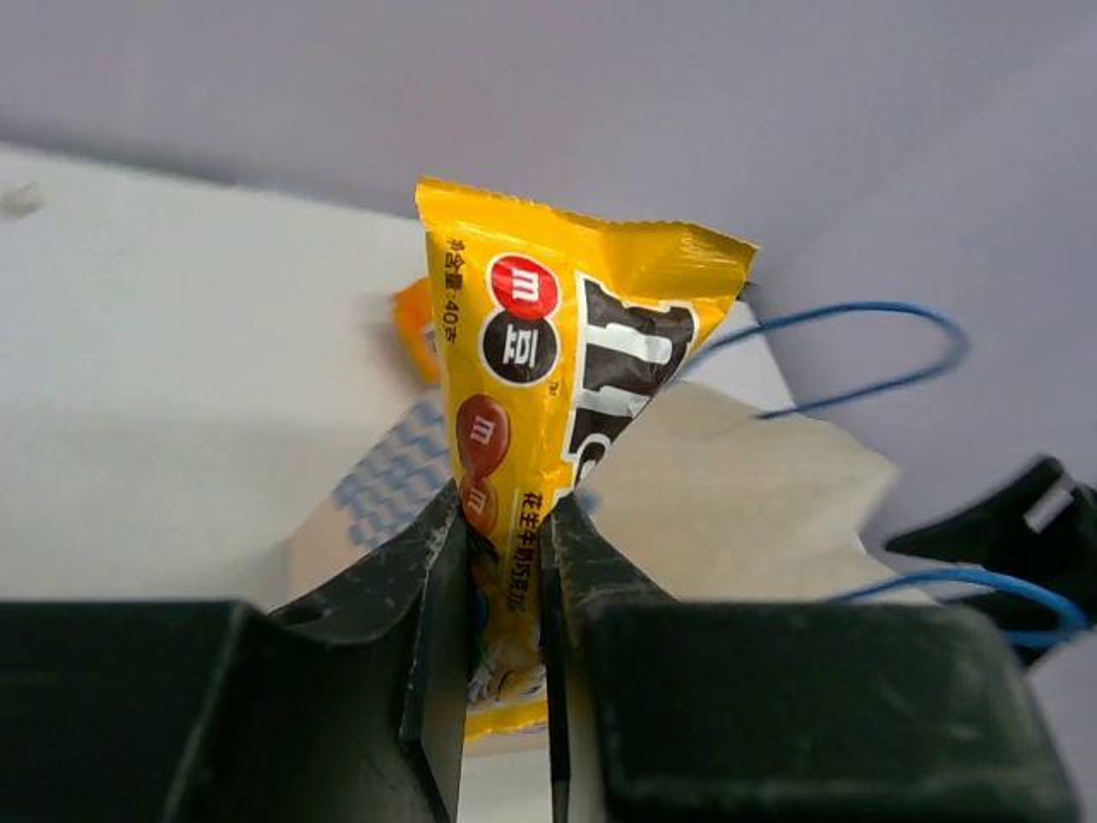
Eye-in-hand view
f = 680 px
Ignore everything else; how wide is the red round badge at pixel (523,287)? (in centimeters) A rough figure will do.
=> 1 cm.
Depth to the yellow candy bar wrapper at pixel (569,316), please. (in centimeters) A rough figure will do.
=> 11 cm.
